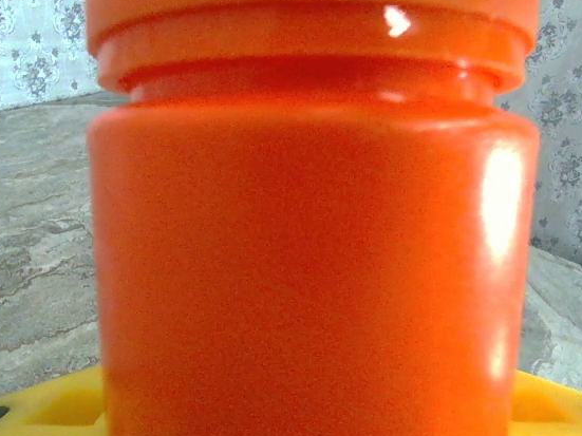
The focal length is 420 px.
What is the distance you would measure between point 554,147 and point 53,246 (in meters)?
0.585

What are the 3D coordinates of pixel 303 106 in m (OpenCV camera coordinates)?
(0.001, -0.012, 0.043)

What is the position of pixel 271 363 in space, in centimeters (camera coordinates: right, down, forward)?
(-0.2, 1.7, 4.7)

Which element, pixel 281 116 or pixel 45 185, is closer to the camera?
pixel 281 116

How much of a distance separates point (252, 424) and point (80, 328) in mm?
244

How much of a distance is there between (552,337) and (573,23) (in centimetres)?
37.1

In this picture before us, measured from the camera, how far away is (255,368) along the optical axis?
0.047m

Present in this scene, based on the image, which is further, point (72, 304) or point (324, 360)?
point (72, 304)

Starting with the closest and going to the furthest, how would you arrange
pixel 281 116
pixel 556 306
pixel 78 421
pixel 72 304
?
1. pixel 281 116
2. pixel 78 421
3. pixel 72 304
4. pixel 556 306

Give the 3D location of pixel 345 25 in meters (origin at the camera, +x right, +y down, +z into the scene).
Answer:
(0.006, -0.020, 0.043)

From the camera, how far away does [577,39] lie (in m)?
0.488

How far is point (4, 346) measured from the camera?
9.11 inches

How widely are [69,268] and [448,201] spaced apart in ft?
1.010

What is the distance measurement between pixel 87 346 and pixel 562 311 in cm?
43.1

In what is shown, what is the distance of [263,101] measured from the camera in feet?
0.145

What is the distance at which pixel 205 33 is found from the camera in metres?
0.046

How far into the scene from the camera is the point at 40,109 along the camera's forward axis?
1.686 ft

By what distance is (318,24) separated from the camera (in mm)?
43

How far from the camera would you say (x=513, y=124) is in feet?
0.157

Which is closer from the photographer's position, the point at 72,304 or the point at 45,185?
the point at 72,304

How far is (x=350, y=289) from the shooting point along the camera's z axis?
45 millimetres

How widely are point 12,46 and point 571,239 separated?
2.494 ft

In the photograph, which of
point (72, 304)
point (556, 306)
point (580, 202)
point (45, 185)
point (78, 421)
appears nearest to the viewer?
point (78, 421)
